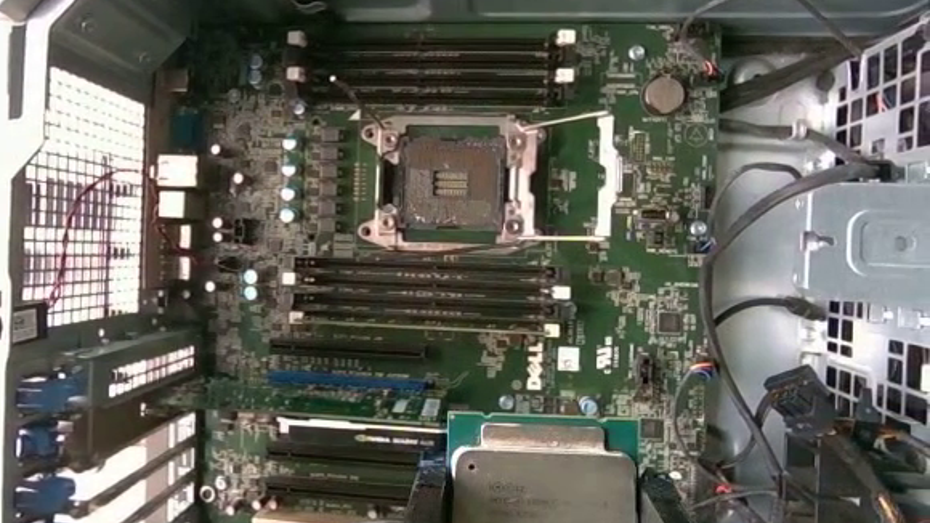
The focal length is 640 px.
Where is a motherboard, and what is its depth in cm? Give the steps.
Position in the image: (457, 222)
Opposite edges: (207, 289), (696, 289)
Size in pixels = 696 - 207 = 489 px
Actual size ≈ 27.3 cm
Depth = focal length * actual size / size in pixels = 640 * 27.3 / 489 = 35.7 cm
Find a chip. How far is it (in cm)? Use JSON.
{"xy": [667, 323], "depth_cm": 34.5}
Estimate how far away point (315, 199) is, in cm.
36.9
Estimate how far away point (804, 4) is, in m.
0.309
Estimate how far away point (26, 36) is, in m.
0.244
